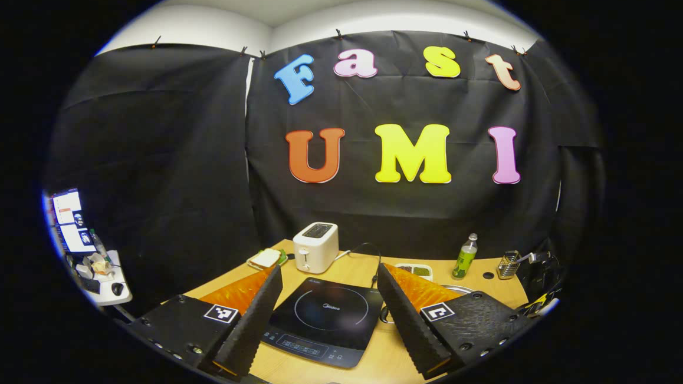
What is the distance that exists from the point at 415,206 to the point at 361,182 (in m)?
0.273

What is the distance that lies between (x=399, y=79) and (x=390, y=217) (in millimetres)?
728

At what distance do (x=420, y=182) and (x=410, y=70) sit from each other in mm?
601

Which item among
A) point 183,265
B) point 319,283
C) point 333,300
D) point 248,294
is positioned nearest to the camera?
point 248,294

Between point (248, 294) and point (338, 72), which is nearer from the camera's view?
point (248, 294)

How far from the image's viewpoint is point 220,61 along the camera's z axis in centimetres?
66.5

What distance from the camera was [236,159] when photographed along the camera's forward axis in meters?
0.915

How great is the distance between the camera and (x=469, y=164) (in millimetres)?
687

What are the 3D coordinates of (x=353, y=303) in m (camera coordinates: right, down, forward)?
(0.037, 0.345, 0.434)

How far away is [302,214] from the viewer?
96.7cm

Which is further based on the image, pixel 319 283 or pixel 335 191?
pixel 335 191

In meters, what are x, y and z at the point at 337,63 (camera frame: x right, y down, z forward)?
(-0.013, -0.729, 0.743)

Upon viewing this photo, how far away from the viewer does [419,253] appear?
826 mm

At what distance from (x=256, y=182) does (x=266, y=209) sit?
187 millimetres

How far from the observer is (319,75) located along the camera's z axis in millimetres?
782

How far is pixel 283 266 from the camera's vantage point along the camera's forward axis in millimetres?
673

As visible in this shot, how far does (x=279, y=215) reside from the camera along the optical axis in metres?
1.013

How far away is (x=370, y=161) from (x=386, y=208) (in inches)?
9.96

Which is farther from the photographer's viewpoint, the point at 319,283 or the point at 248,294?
the point at 319,283

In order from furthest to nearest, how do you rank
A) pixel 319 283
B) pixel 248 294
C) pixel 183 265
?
pixel 183 265 > pixel 319 283 > pixel 248 294

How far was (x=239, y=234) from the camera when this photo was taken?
93.8cm

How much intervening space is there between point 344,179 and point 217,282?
724 millimetres

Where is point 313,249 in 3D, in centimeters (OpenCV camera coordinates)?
(-9.4, 22.4, 61.3)
